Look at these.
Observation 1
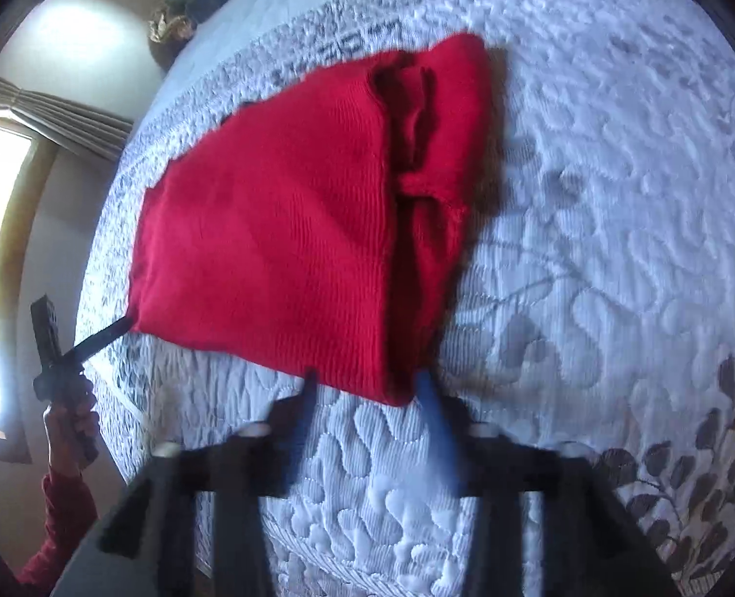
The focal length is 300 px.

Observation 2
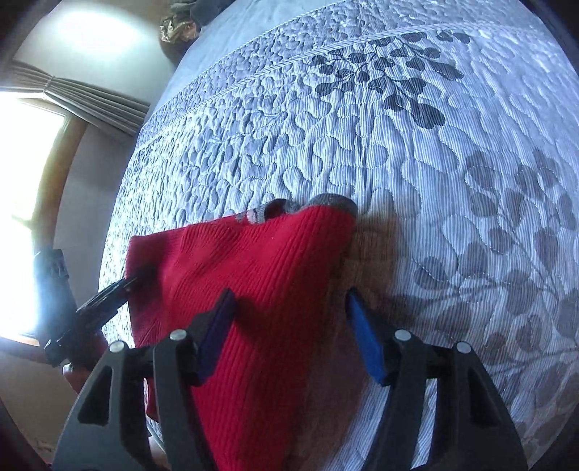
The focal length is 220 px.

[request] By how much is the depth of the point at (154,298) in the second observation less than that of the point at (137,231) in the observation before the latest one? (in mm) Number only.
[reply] 157
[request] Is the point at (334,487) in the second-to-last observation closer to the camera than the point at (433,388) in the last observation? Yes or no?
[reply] No
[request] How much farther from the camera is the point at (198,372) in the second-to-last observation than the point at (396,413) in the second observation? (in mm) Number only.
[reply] 195
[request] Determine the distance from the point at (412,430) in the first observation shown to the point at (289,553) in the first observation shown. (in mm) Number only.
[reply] 147
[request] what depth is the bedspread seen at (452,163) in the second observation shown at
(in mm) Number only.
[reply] 107
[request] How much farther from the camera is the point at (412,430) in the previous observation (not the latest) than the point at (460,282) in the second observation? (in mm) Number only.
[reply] 41
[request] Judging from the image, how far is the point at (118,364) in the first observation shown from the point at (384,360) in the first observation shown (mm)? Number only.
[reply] 455
